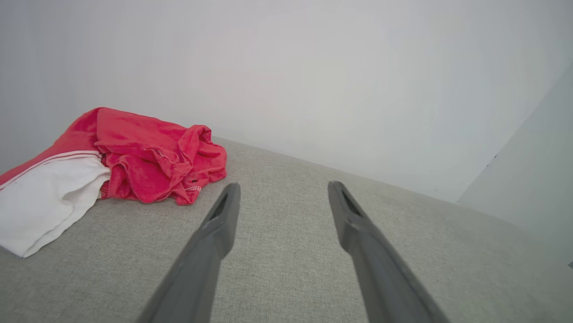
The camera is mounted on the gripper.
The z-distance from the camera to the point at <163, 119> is 613 mm.
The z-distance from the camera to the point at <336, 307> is 222 mm.
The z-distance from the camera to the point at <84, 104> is 597 mm.
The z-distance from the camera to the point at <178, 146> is 334 mm.
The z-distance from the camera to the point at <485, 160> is 691 mm.
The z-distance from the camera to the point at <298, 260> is 254 mm.
